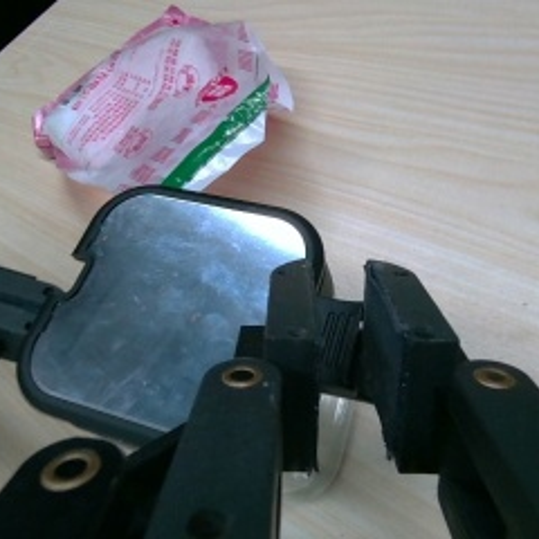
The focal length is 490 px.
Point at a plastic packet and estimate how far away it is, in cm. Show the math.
Position in the image: (156, 122)
Endpoints: (79, 181), (258, 41)
Apparent size = sqrt((258 - 79)^2 + (181 - 41)^2) = 227 px
Actual size: about 12.4 cm
Depth = focal length * actual size / apparent size = 490 * 12.4 / 227 = 26.8 cm
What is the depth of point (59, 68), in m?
0.418
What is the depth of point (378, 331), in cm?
8.9
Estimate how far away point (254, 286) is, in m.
0.122
